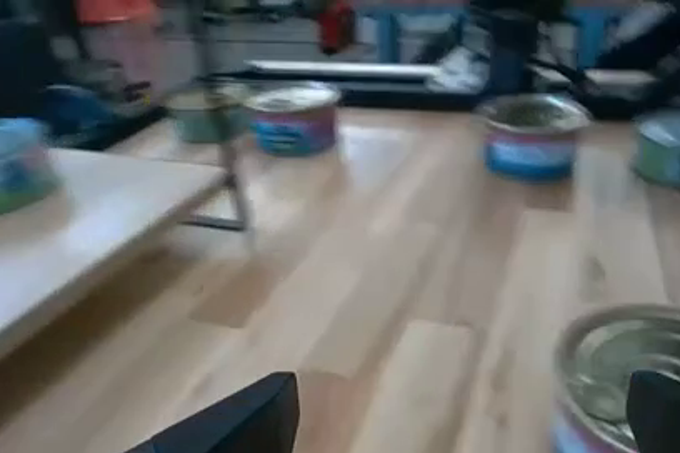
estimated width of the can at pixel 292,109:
7.5 centimetres.
